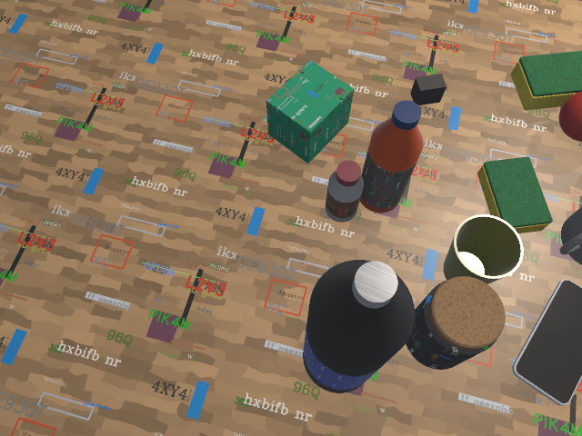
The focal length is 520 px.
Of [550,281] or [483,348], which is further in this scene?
[550,281]

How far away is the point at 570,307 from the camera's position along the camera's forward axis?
26.06 inches

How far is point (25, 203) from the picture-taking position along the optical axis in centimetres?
73.1

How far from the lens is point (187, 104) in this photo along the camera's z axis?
2.625 feet

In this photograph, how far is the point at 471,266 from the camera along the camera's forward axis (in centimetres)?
68.9

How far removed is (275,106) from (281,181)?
0.354 ft

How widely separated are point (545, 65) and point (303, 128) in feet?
1.291

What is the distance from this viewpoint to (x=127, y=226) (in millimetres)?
716

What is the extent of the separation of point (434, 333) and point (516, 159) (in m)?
0.318

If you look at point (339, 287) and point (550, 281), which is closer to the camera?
point (339, 287)

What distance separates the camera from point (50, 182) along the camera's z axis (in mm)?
744

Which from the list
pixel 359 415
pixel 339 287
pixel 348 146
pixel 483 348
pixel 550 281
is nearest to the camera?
pixel 339 287

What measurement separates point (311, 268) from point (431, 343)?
0.194m

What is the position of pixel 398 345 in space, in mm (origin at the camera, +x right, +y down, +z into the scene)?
(86, 102, 415)

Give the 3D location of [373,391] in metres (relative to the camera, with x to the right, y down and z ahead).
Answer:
(0.099, 0.210, 0.628)

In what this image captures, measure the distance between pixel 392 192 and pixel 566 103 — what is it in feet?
1.014

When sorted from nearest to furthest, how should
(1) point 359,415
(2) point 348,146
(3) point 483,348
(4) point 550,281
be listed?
(3) point 483,348 < (1) point 359,415 < (4) point 550,281 < (2) point 348,146

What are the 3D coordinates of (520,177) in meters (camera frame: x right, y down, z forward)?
(0.314, -0.055, 0.711)

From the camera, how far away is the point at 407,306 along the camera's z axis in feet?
1.362

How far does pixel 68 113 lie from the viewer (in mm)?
792

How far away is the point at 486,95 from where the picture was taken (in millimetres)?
807

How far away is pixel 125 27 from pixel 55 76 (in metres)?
0.141
